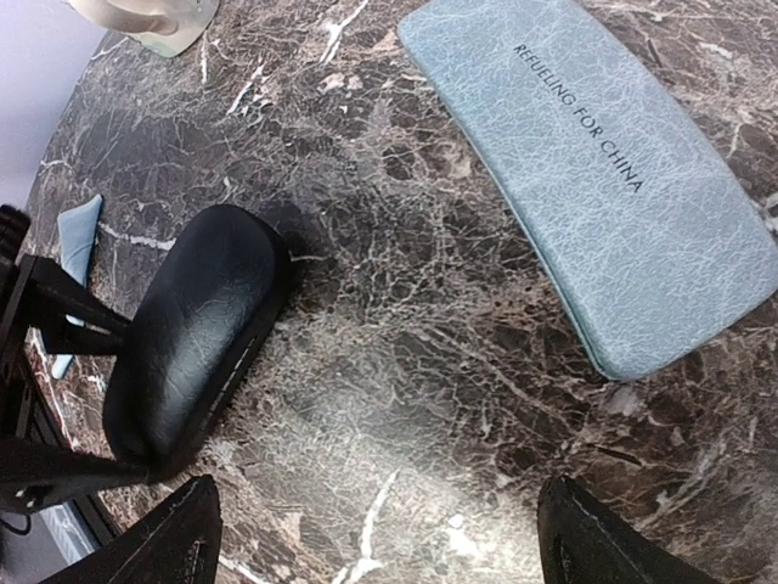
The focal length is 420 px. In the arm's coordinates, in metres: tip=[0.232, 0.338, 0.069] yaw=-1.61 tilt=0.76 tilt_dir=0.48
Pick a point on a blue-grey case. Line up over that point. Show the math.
Blue-grey case: pixel (658, 252)
Where the gripper would land: (448, 458)
Gap right in the image: about 0.074 m
Gap up in the image: about 0.062 m
Image right, in the arm's axes = (cos(yaw), sin(yaw)) = (cos(-1.61), sin(-1.61)) = (-0.039, -0.999)
Image up, in the arm's axes = (-sin(yaw), cos(yaw)) = (0.999, -0.039)
Move = gap right * image right + gap up * image up = 0.074 * (-0.039, -0.999) + 0.062 * (0.999, -0.039) = (0.059, -0.076) m
Target = tip + move = (0.232, 0.338) + (0.059, -0.076) = (0.291, 0.262) m
Distance to move = sqrt(0.059^2 + (-0.076)^2) = 0.096 m
Lined up to begin with (within 0.02 m)? 0.096 >= 0.02, so no
